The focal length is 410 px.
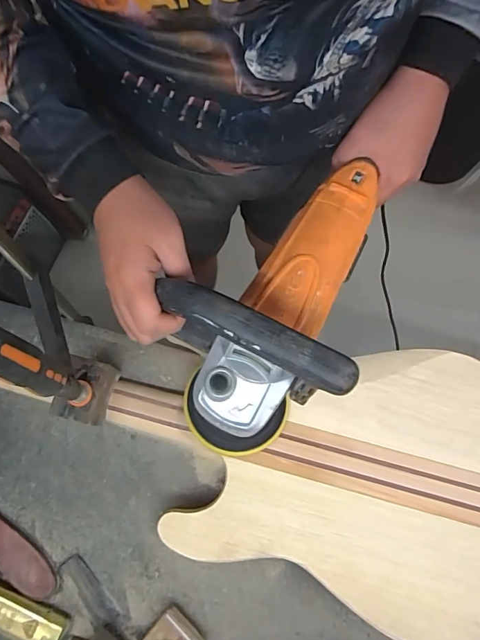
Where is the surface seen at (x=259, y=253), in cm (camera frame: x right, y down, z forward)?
(4.5, -16.4, 103.4)

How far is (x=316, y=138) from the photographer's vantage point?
0.42 m

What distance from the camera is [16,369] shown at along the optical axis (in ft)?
0.92

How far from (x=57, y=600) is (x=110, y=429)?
0.634ft

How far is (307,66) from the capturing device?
0.33 metres

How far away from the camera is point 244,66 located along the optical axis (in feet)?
1.03

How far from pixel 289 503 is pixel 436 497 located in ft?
0.55

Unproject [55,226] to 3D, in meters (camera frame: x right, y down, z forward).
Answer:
(-0.623, -0.314, 1.366)

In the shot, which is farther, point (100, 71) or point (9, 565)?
point (9, 565)

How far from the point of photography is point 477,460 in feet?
1.57

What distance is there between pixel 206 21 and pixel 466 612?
0.57 metres

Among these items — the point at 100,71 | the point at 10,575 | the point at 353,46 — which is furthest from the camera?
the point at 10,575

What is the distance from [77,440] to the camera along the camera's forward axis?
1.615ft

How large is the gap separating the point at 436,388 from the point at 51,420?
18.63 inches

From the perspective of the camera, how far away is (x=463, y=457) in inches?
18.89

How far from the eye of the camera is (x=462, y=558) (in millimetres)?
433

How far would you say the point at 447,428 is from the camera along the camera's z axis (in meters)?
0.49

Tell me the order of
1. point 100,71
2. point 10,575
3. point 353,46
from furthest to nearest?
point 10,575 > point 100,71 > point 353,46

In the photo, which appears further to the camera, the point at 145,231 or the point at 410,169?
the point at 410,169

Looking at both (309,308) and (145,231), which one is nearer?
(145,231)

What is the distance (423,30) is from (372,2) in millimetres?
134

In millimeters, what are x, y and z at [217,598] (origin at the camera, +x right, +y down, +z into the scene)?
(-26, 314, 445)

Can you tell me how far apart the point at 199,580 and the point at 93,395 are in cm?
24.3
